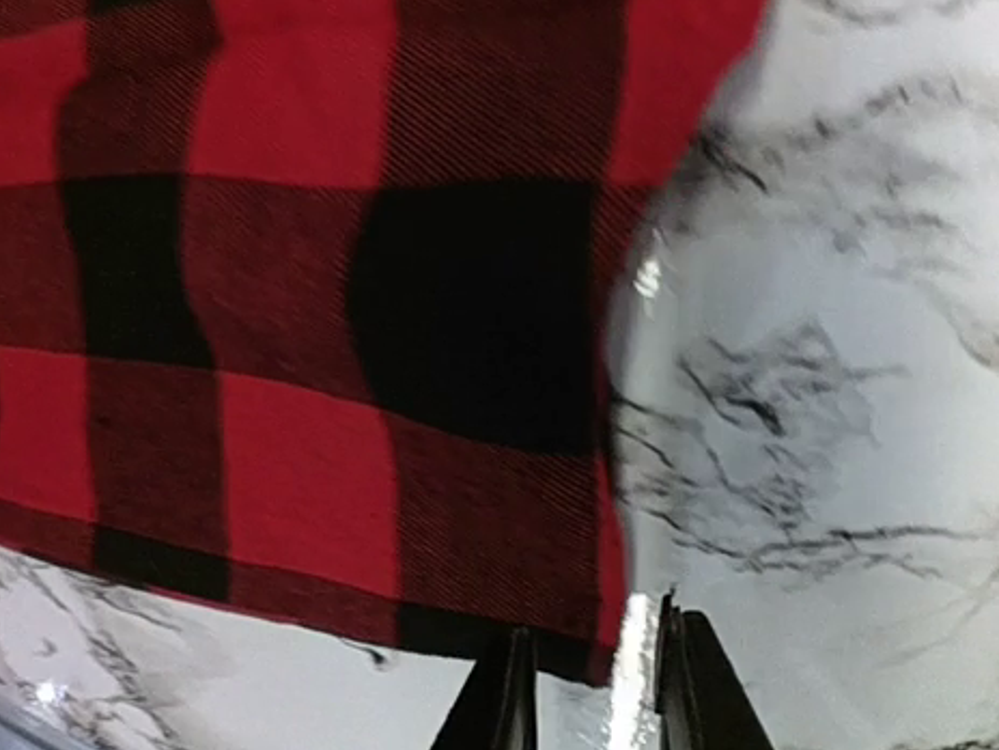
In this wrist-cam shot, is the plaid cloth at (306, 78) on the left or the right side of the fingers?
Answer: Left
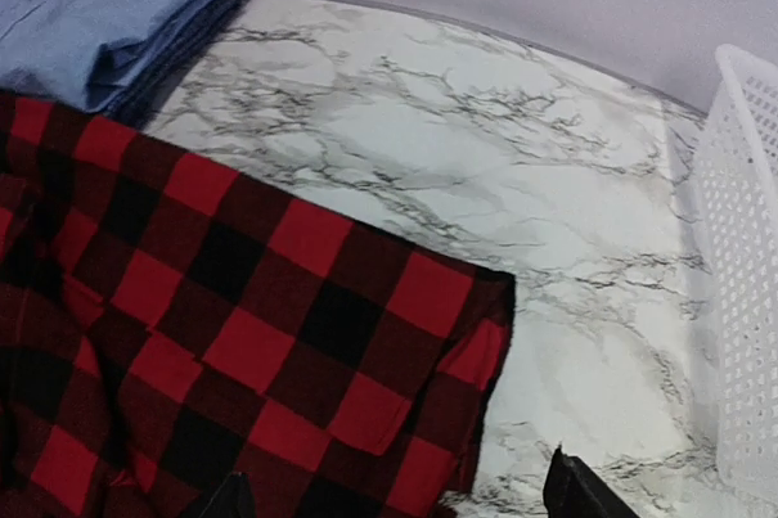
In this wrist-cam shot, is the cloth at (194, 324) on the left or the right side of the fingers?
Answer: Left
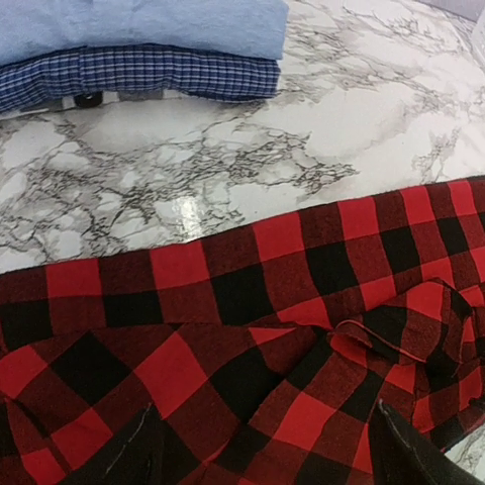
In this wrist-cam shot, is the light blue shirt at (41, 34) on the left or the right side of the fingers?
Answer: Left
